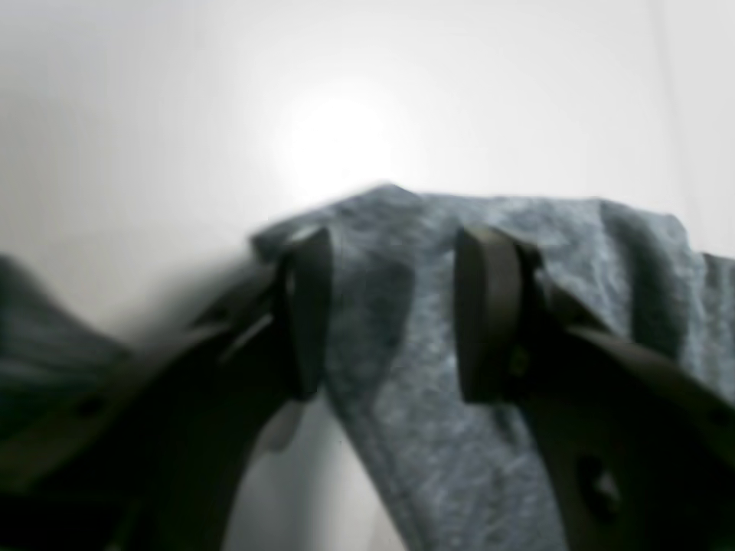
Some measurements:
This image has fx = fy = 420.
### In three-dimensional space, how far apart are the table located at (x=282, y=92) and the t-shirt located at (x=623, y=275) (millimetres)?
Straight line: 174 millimetres.

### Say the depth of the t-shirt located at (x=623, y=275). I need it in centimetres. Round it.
It's roughly 19 centimetres from the lens.

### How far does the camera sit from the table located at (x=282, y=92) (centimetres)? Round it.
Estimated at 12 centimetres.

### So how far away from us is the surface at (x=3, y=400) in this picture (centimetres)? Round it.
Around 9 centimetres.

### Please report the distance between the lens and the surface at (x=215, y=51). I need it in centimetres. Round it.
I'd say 11 centimetres.

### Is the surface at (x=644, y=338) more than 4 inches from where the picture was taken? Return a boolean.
true

